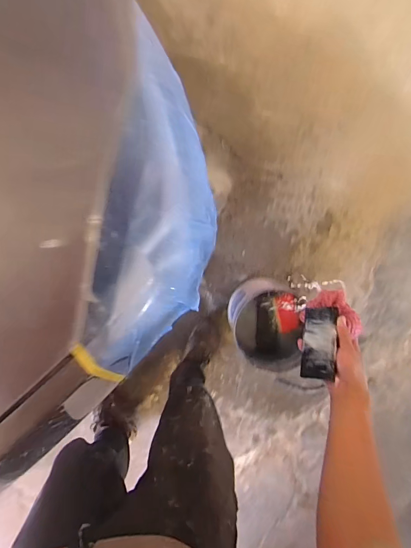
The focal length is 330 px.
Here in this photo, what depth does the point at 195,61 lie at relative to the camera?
130.5 cm

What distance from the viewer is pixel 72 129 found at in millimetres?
339

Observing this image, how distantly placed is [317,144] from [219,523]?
130.6cm

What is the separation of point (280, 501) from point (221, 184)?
1.42 metres

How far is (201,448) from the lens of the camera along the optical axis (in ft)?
2.26

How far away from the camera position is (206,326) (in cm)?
133.4

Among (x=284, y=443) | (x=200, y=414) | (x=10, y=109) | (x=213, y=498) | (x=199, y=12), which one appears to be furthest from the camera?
(x=284, y=443)

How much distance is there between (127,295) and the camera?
517 millimetres

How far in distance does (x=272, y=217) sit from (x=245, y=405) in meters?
0.81

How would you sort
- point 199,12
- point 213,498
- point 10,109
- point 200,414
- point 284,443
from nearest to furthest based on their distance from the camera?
point 10,109 → point 213,498 → point 200,414 → point 199,12 → point 284,443

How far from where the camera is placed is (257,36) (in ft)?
4.13

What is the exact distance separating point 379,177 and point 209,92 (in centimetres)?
77.6

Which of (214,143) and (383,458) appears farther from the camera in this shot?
(383,458)

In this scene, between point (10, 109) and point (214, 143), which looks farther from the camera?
point (214, 143)

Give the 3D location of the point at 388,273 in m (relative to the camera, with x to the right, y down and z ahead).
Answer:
(0.766, -0.003, 1.376)

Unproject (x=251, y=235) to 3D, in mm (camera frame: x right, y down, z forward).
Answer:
(188, -156, 1353)

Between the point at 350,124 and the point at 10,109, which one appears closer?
the point at 10,109

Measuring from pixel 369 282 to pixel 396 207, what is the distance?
33.4 cm

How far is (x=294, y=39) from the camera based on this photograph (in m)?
1.26

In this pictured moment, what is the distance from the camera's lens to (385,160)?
1.37 m

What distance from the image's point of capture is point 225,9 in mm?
1262

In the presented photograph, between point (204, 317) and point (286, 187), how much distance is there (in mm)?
636

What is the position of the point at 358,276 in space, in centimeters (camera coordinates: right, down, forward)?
(63.6, 1.1, 136.8)
